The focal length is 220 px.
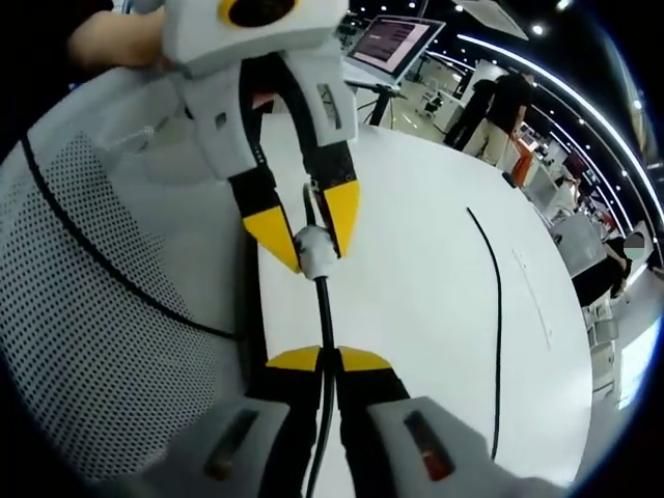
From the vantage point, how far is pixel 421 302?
26.3 cm

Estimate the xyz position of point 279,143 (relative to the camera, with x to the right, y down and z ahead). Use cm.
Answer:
(-10.3, -21.1, 38.3)

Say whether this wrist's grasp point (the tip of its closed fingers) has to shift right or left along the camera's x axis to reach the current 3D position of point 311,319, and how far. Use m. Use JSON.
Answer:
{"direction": "left", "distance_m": 0.025}

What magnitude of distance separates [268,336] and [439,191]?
44.2 cm

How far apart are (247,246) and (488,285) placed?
391mm

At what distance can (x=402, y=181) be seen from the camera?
412mm

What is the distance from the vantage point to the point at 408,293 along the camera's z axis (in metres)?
0.266

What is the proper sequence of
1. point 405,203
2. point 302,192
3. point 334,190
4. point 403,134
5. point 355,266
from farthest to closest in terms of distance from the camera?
point 403,134 → point 405,203 → point 302,192 → point 355,266 → point 334,190

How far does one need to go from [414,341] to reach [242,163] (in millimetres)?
245

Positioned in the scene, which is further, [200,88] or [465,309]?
[465,309]

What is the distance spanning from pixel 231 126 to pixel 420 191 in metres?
0.407

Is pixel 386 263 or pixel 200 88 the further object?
pixel 386 263

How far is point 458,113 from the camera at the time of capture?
9.191 feet

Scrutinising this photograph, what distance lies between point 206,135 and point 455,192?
1.752 feet

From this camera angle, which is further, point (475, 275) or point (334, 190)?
point (475, 275)

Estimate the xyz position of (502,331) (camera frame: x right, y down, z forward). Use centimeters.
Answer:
(28.7, 13.5, 26.9)

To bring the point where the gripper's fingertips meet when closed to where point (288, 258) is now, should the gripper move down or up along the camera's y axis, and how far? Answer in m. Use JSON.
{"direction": "up", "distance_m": 0.058}

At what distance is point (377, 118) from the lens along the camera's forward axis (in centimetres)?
63.3

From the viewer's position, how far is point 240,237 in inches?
9.94

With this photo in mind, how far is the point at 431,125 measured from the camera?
3.384m

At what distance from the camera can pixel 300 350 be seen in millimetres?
99

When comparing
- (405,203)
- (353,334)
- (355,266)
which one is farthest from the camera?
(405,203)

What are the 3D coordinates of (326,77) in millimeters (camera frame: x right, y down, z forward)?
(-3, -83, 80)

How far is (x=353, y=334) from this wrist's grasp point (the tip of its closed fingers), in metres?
0.099

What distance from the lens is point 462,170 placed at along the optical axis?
0.569 meters

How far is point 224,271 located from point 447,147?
800 mm

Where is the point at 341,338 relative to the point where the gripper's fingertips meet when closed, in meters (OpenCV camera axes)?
(0.006, 0.028, 0.088)
